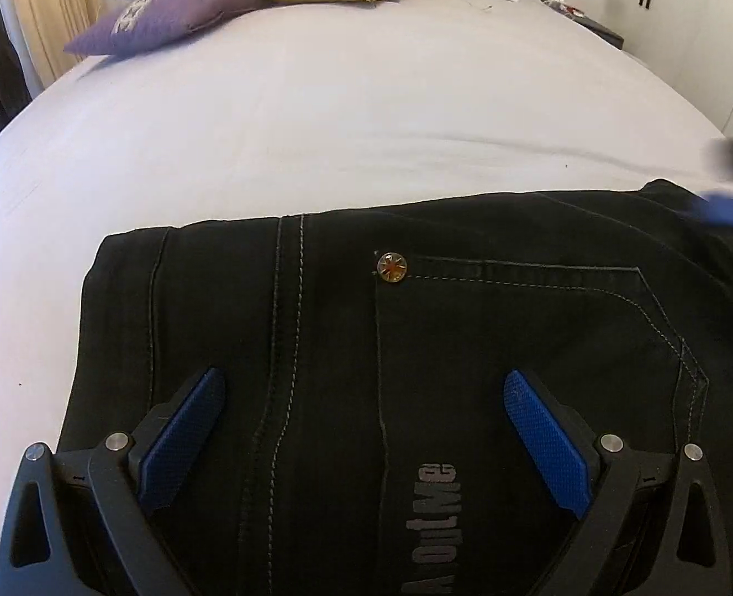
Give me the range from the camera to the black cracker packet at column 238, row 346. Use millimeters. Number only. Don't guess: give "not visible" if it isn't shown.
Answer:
not visible
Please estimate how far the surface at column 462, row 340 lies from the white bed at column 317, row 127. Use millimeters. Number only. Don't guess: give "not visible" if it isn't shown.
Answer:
177
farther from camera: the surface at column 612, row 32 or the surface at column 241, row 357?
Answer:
surface at column 612, row 32
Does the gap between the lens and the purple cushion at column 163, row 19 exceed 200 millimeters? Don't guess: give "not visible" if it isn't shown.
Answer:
yep
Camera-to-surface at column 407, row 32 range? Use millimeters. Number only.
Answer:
377
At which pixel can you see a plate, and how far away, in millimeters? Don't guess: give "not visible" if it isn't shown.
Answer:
not visible
